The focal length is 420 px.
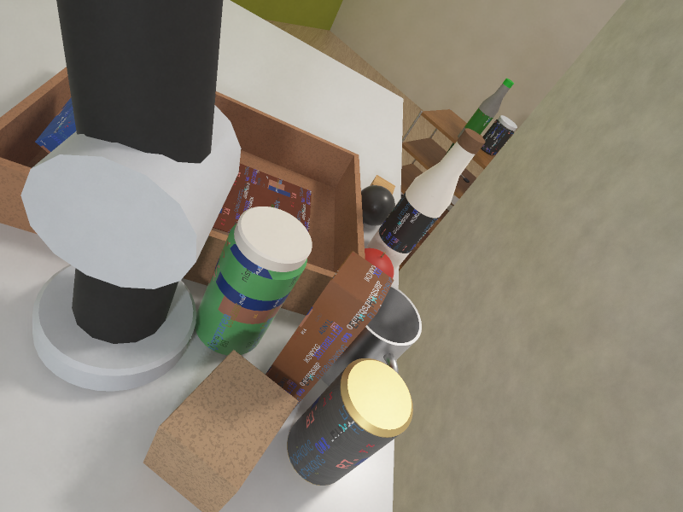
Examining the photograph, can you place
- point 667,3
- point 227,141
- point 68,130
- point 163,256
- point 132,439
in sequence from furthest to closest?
point 667,3 > point 68,130 > point 132,439 > point 227,141 > point 163,256

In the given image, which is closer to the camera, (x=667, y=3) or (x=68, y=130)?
(x=68, y=130)

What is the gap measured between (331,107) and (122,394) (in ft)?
2.547

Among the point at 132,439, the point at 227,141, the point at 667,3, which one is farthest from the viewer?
the point at 667,3

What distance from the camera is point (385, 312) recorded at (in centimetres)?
48.4

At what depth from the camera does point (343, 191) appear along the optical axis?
68.1 cm

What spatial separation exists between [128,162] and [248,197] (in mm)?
373

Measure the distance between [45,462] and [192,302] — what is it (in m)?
0.166

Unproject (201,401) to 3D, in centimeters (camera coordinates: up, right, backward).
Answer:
(-10.9, -10.4, -31.8)

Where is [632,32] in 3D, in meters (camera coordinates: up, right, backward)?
(0.511, 0.663, -0.967)

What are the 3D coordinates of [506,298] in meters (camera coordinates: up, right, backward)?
(-0.097, 0.379, -0.975)

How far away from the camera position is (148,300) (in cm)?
32.8

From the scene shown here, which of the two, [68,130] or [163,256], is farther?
[68,130]

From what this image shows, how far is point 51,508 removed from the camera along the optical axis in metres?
0.296

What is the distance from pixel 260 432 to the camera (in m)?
0.322

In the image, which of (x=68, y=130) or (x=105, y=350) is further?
(x=68, y=130)

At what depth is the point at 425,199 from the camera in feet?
1.863

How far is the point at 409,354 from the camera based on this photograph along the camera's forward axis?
51.33 inches

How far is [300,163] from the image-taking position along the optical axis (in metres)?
0.705

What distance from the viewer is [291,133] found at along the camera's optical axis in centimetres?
66.8

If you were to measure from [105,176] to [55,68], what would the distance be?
539 mm

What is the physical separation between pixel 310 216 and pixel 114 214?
1.379 ft

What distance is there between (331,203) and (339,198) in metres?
0.019
